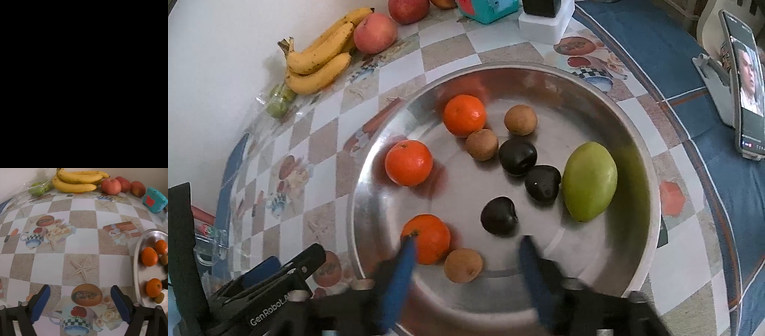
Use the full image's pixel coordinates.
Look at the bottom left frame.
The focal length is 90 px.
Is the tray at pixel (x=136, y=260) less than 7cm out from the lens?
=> no
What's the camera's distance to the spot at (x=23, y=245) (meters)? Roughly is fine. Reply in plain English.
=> The distance from the camera to the spot at (x=23, y=245) is 0.18m.
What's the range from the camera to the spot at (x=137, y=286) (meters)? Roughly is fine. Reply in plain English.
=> The camera is separated from the spot at (x=137, y=286) by 0.11m.
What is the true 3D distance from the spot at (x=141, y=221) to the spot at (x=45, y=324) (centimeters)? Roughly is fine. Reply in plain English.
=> The real-world distance between the spot at (x=141, y=221) and the spot at (x=45, y=324) is approximately 35cm.
